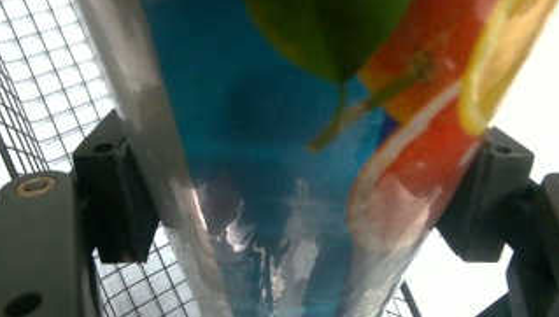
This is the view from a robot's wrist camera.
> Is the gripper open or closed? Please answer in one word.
Open
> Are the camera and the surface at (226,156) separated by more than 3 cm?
Yes.
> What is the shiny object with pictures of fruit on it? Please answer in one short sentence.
It is a glossy package or container printed with citrus fruit and a leaf.
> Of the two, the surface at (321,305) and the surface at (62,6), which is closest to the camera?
The surface at (321,305).
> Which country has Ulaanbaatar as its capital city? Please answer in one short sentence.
Ulaanbaatar is the capital city of Mongolia.
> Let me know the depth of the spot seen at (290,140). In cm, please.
5.7 cm.
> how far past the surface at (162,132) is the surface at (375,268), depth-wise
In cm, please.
2.1 cm.
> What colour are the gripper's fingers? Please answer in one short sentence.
The gripper's fingers are black or dark grey.
